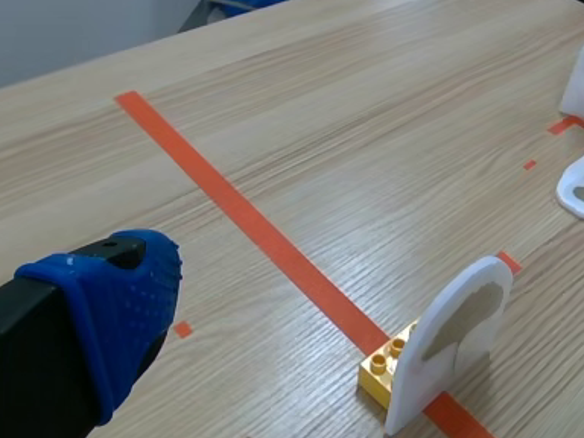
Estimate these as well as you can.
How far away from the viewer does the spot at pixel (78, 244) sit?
Roughly 415 millimetres.
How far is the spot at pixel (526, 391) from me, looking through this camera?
The spot at pixel (526, 391) sits about 337 millimetres away.
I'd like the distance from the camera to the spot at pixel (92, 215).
434 millimetres.
